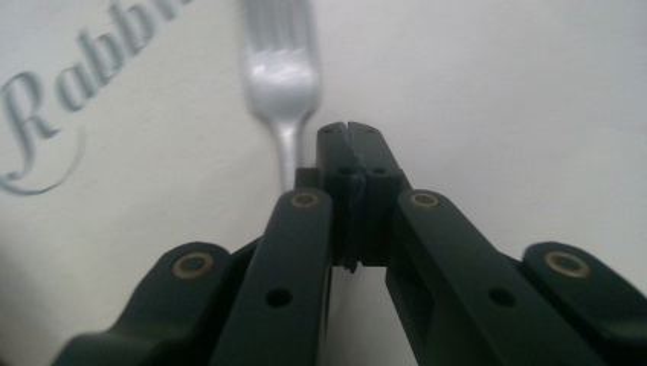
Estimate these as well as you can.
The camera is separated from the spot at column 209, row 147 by 10.7 centimetres.
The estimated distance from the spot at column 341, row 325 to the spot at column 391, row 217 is 4.5 centimetres.
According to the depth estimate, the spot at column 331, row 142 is 9.6 centimetres from the camera.
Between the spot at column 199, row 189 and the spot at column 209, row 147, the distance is 1.4 centimetres.
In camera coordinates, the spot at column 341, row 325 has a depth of 10.8 centimetres.
